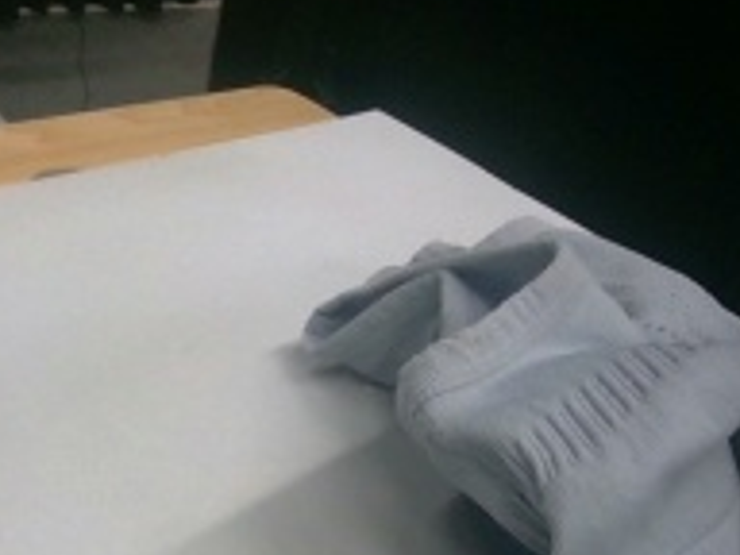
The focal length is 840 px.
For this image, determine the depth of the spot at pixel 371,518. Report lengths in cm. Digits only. 29.9
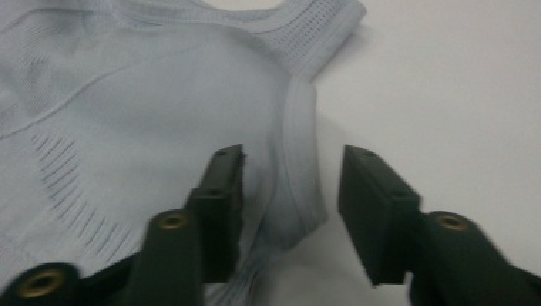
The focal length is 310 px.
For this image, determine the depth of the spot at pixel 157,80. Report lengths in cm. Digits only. 18.1
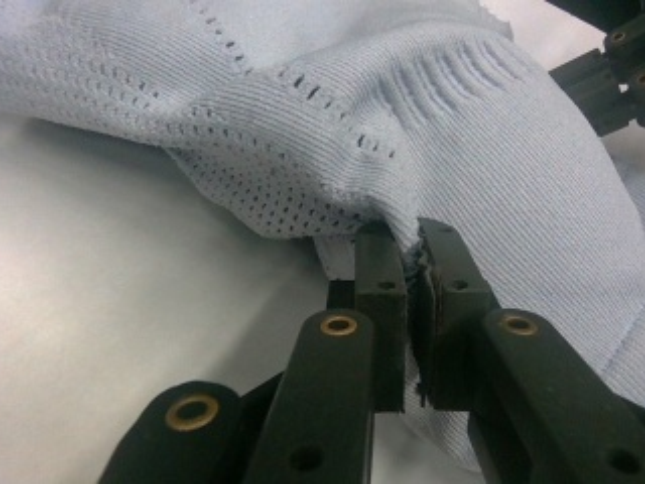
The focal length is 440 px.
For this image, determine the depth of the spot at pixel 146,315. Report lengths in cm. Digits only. 13.6
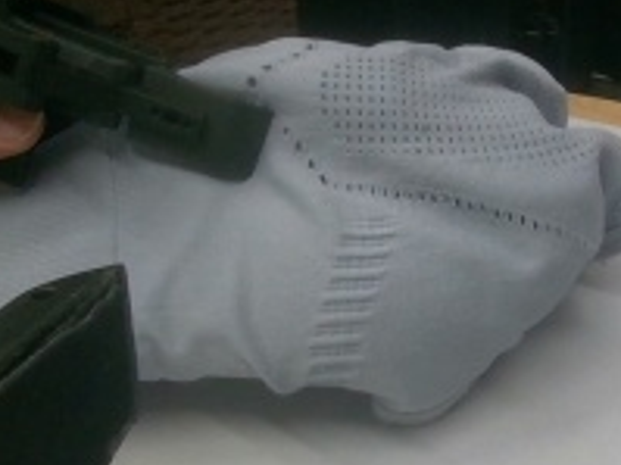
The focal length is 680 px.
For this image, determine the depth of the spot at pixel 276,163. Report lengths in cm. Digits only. 21.5
